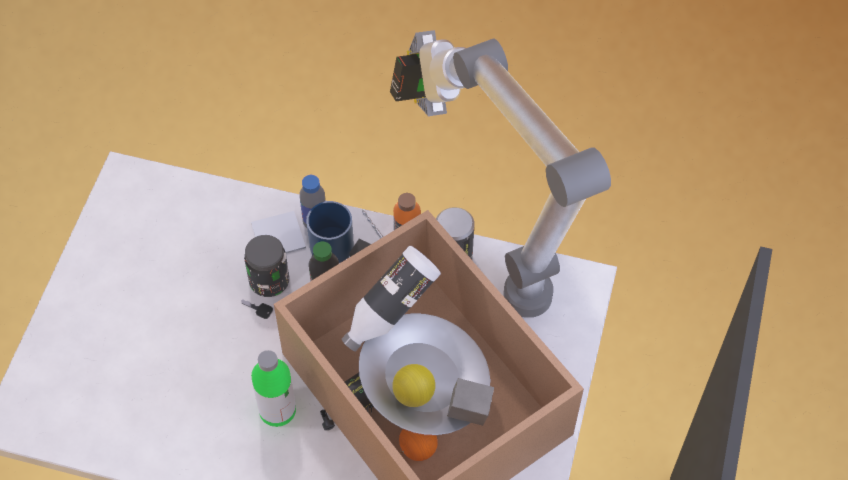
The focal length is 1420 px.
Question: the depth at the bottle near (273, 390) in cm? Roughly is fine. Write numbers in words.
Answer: two hundred nineteen centimetres

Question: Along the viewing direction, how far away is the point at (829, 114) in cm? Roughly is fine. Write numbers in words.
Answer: three hundred sixty-seven centimetres

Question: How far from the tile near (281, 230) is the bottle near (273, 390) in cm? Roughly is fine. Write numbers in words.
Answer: thirty-nine centimetres

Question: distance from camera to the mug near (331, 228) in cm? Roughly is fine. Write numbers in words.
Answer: two hundred fifty centimetres

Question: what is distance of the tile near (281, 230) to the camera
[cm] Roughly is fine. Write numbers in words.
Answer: two hundred forty-nine centimetres

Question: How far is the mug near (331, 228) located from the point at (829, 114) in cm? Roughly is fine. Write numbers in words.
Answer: one hundred seventy-two centimetres

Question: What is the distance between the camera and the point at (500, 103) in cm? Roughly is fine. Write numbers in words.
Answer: two hundred nineteen centimetres

